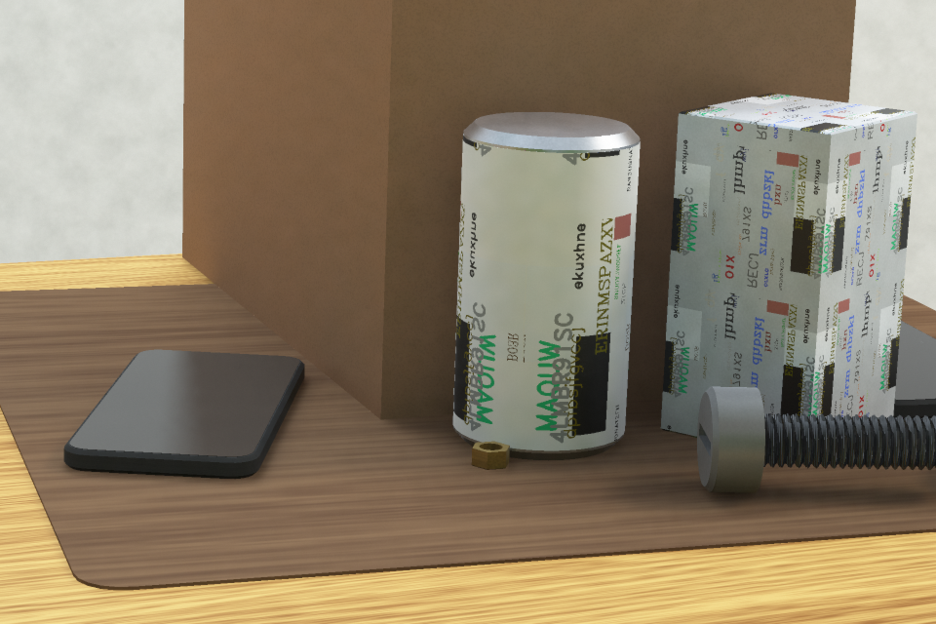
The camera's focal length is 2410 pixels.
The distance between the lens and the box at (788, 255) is 89.8 centimeters.
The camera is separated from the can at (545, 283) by 88.0 centimeters.
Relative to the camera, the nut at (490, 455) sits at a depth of 88.5 centimeters.
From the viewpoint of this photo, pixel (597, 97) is 94.7 centimeters away.
